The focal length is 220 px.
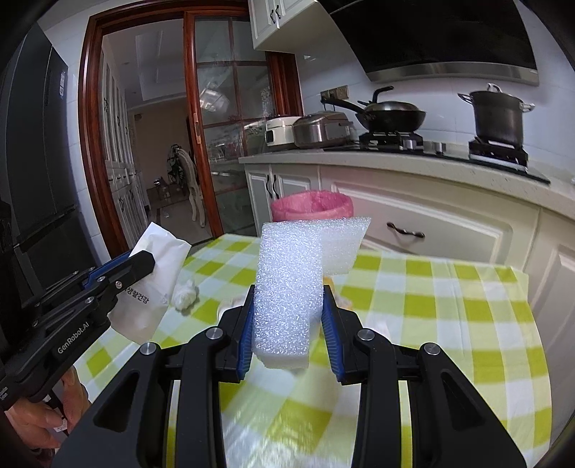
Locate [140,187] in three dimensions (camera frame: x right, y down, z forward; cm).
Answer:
(-333.0, -114.9, 407.7)

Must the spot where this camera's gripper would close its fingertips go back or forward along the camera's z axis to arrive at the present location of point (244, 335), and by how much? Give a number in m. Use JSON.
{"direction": "back", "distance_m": 0.047}

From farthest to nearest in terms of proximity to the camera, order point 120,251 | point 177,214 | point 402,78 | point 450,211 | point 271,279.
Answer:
point 177,214, point 120,251, point 402,78, point 450,211, point 271,279

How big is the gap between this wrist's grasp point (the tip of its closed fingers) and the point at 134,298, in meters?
0.115

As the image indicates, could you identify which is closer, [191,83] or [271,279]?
[271,279]

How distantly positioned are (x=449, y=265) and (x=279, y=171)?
0.875 m

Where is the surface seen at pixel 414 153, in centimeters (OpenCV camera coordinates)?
(34.8, -23.4, 51.2)

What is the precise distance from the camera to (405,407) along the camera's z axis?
0.544 ft

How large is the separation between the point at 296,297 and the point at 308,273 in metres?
0.014

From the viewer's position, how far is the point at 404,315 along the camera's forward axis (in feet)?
0.970

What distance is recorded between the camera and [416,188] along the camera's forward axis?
0.500 meters

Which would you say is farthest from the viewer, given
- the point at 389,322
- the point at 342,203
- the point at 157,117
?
the point at 157,117

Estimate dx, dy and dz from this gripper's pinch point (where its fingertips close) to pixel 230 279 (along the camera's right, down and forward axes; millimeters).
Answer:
(-125, 51, 329)

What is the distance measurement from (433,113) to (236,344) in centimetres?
119.9

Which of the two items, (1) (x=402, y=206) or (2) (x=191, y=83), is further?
(2) (x=191, y=83)

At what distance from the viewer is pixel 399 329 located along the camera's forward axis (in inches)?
10.76

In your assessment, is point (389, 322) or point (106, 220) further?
point (106, 220)

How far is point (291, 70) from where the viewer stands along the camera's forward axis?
141.3 cm

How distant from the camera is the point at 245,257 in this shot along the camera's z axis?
0.538 m

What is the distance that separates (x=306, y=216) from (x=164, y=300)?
0.449 metres

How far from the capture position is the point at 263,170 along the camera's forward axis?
119.0cm

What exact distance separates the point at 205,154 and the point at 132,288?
4.732 ft

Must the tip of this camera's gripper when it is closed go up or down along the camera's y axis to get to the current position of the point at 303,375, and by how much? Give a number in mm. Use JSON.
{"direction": "down", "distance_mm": 132}

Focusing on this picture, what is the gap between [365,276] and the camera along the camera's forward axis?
1.326 ft

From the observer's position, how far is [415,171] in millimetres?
463

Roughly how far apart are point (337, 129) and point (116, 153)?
2.183m

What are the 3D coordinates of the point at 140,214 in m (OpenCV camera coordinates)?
(-2.087, -0.336, 2.605)
